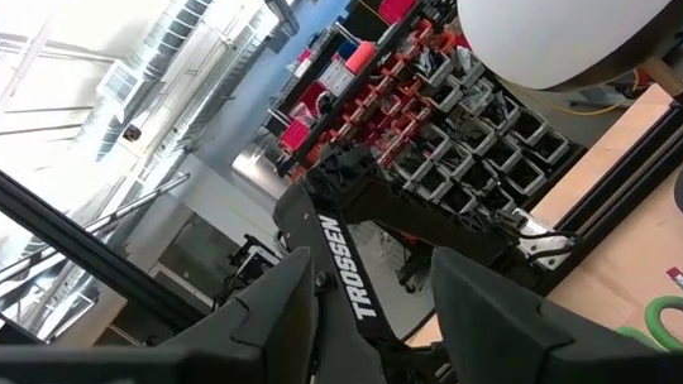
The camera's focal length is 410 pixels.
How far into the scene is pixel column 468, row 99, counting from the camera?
2.049 metres
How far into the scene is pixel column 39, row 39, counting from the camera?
2.550 metres
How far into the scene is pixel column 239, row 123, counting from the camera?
5.012 metres
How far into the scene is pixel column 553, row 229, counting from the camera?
0.629 metres
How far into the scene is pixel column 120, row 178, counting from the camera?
4.374 metres
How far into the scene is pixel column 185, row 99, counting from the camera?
4.562 metres
